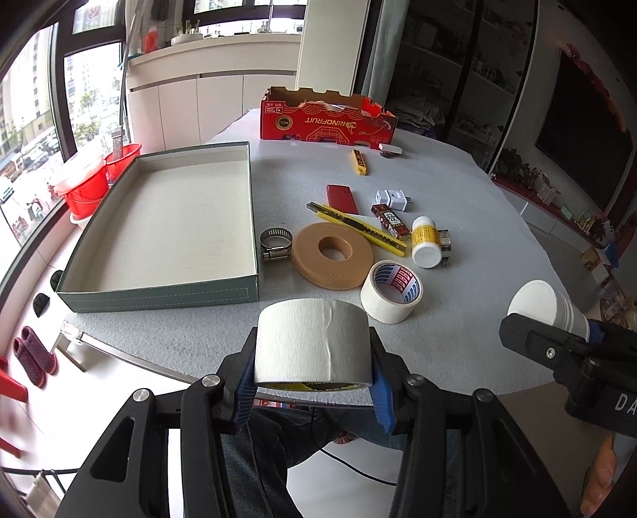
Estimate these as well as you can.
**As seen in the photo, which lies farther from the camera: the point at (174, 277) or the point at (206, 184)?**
The point at (206, 184)

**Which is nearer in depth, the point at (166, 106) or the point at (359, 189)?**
The point at (359, 189)

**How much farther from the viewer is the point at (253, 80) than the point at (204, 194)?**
641 millimetres

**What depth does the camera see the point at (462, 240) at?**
303 millimetres

